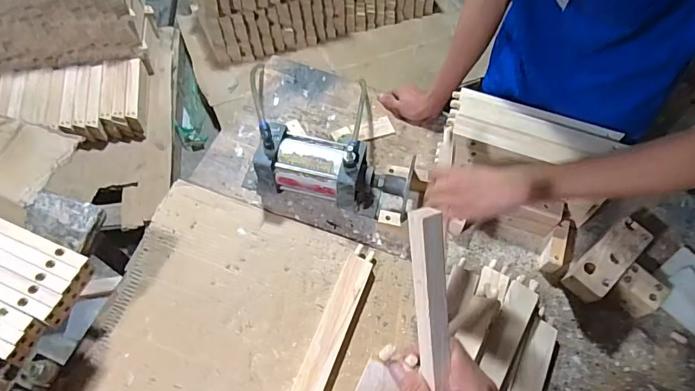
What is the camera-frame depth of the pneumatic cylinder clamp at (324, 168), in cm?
80.1
